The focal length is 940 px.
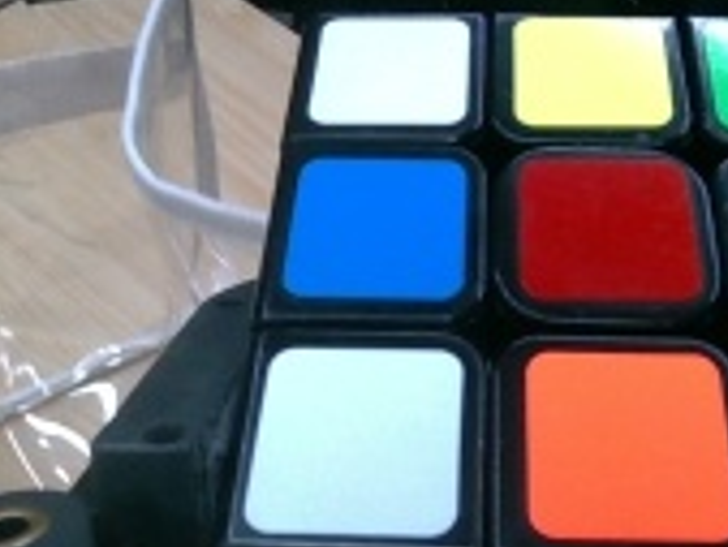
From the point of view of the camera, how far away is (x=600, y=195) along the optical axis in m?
0.08

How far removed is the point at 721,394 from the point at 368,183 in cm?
3.5

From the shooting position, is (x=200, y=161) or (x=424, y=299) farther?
(x=200, y=161)

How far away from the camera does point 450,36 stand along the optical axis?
92 mm

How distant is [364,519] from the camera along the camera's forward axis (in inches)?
2.61

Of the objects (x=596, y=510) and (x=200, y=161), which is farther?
(x=200, y=161)

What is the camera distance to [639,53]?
3.47 inches

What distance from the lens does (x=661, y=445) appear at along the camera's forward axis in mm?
67

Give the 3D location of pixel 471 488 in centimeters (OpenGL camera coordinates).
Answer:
(0.8, -1.5, -6.6)

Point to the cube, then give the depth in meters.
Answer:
[618, 295], 0.074 meters

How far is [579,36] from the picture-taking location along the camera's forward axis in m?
0.09

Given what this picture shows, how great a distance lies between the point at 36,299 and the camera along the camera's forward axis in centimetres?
47.8

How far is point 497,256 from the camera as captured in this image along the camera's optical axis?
0.08m

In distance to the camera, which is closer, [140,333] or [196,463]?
[196,463]

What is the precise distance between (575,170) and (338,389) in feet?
0.09

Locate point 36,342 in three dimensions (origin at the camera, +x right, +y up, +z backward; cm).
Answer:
(-14.7, -3.1, -45.4)
